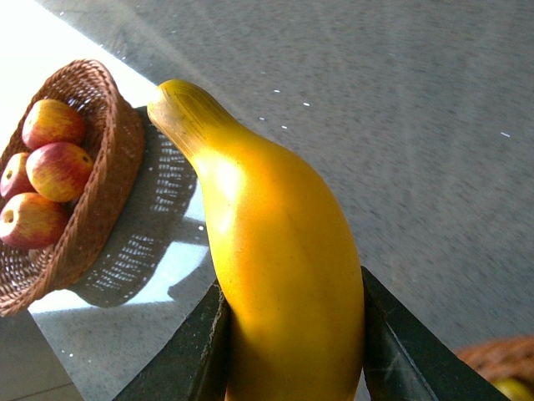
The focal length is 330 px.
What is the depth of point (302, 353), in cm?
7.4
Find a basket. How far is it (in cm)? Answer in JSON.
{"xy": [30, 273], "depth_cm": 47.2}
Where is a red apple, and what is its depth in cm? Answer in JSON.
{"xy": [52, 121], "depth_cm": 42.4}
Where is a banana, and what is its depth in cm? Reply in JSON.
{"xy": [284, 254], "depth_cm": 7.5}
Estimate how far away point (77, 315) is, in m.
0.433
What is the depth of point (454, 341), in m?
0.244
